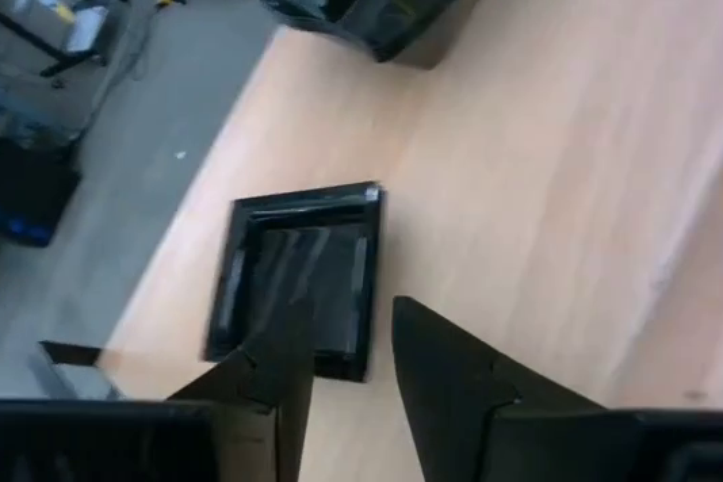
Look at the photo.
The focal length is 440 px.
Prompt: What is the forward (approach-axis) distance from the jaw tips to the square black mini plate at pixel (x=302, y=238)?
Response: Still 51 mm.

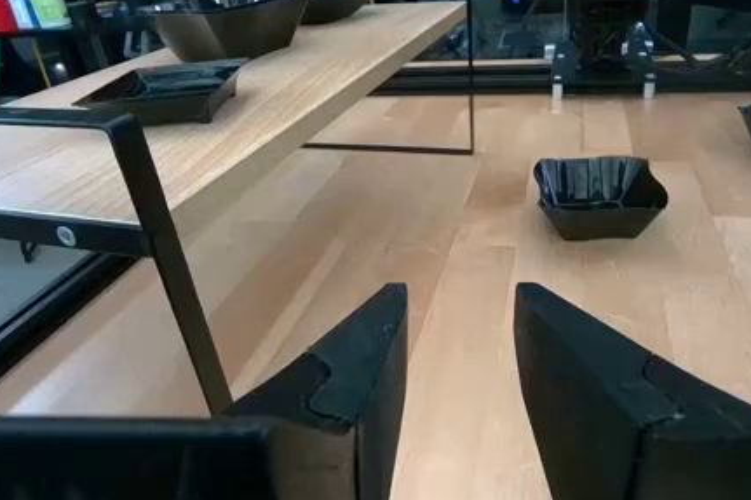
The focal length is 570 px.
Prompt: What is the forward (approach-axis) distance from the jaw tips to the glossy black dish at pixel (x=603, y=195)?
Response: Still 301 mm.

